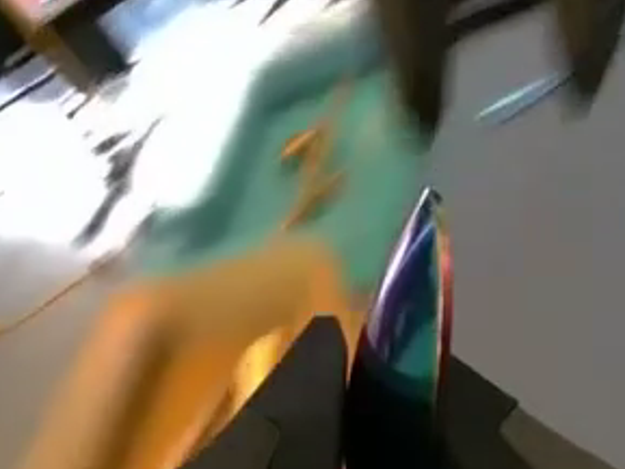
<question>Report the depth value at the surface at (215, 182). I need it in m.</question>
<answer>0.58</answer>
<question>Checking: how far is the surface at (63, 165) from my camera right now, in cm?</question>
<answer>367</answer>
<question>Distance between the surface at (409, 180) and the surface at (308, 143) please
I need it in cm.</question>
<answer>12</answer>
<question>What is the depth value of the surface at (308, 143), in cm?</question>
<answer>57</answer>
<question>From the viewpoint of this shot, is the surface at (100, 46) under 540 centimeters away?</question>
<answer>yep</answer>
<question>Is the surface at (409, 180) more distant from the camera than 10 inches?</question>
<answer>yep</answer>
